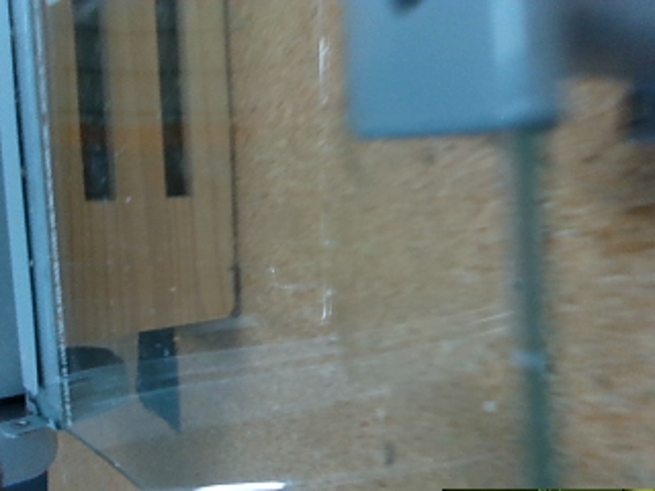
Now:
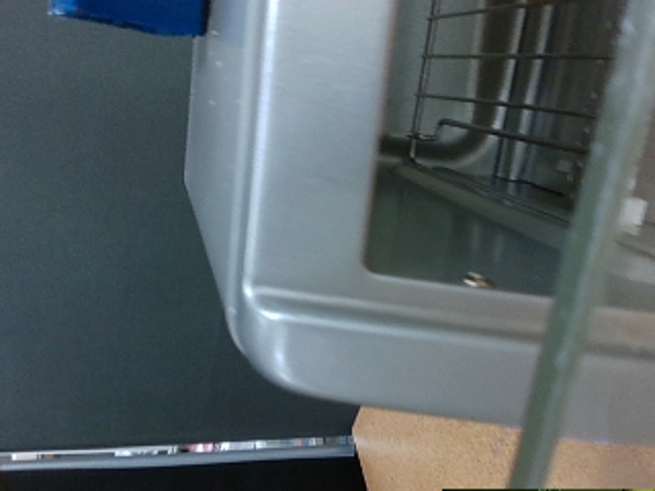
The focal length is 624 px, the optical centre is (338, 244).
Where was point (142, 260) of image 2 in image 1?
out of view
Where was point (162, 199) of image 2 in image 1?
out of view
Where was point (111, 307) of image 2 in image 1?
out of view
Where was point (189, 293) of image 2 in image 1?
out of view
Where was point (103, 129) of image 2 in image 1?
out of view
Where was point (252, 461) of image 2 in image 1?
out of view
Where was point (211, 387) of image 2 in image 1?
out of view
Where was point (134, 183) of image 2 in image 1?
out of view
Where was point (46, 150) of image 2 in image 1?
out of view
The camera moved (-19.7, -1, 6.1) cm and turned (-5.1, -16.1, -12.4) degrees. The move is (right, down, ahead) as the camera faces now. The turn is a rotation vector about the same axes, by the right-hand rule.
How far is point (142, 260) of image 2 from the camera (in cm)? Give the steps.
Same point in image 1: out of view, so can't triangulate
Depth ≈ 56.1 cm
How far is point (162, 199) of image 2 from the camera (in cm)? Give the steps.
Same point in image 1: out of view, so can't triangulate
Depth ≈ 53.3 cm
